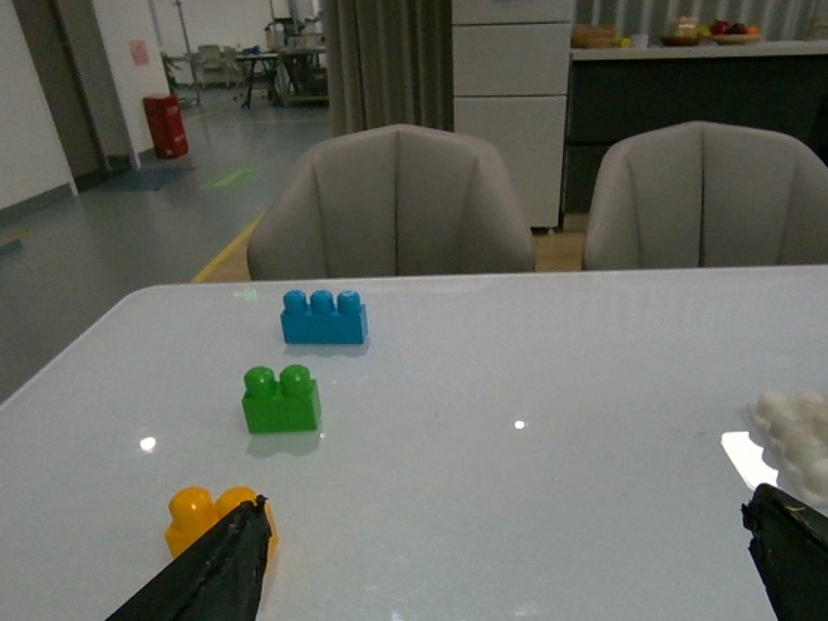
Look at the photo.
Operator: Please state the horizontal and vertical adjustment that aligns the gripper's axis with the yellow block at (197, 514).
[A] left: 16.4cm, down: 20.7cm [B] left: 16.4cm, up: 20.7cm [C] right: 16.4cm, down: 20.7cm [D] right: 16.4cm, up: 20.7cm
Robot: A
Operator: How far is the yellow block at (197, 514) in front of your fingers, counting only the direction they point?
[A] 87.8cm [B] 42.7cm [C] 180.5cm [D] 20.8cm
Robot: D
